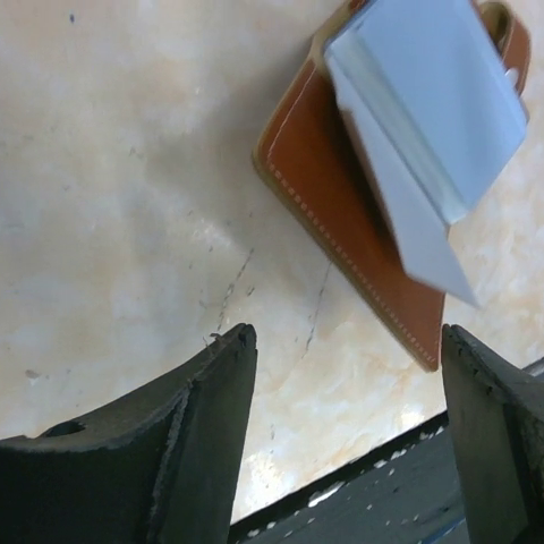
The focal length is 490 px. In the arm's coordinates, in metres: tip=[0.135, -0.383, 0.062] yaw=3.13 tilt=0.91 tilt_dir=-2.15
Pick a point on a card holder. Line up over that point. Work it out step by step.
Card holder: pixel (334, 193)
Spot straight below the gripper: (272, 307)
Offset right in the picture ~ -0.002 m
Offset up in the picture ~ 0.043 m
Picture right, in the arm's axes = (cos(yaw), sin(yaw)) = (cos(3.13), sin(3.13)) = (-1.000, 0.012)
Picture up, in the arm's axes = (-sin(yaw), cos(yaw)) = (-0.012, -1.000)
Move = offset right * picture right + offset up * picture up = -0.002 * (-1.000, 0.012) + 0.043 * (-0.012, -1.000) = (0.001, -0.043) m
Target = tip + move = (0.135, -0.383) + (0.001, -0.043) = (0.136, -0.426) m
Distance to move = sqrt(0.001**2 + (-0.043)**2) = 0.043 m
Lined up before the move (within 0.02 m)? 0.043 >= 0.02, so no
